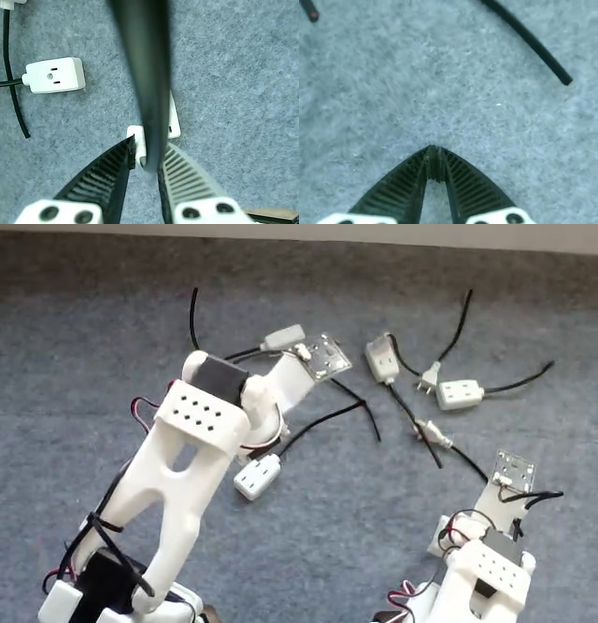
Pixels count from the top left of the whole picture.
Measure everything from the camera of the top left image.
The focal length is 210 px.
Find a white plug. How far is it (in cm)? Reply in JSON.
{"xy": [174, 123], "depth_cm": 20.1}
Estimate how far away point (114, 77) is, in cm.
20.7
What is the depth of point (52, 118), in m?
0.23
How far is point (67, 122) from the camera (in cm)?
22.6
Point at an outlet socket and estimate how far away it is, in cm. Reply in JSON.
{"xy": [54, 76], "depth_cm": 18.8}
